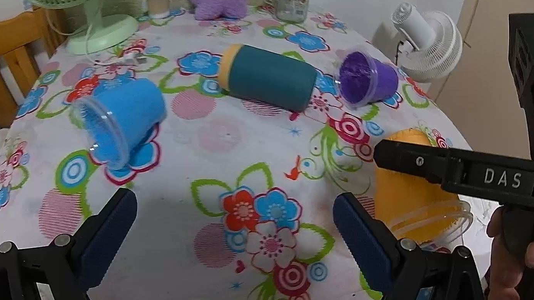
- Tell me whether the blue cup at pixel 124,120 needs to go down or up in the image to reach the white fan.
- up
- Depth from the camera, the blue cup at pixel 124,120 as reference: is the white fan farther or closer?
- farther
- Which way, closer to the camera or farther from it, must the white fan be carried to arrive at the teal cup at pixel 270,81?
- closer
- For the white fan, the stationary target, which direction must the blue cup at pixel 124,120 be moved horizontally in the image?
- right
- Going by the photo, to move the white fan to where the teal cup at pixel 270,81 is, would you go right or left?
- left
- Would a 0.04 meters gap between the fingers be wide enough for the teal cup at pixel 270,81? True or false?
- false
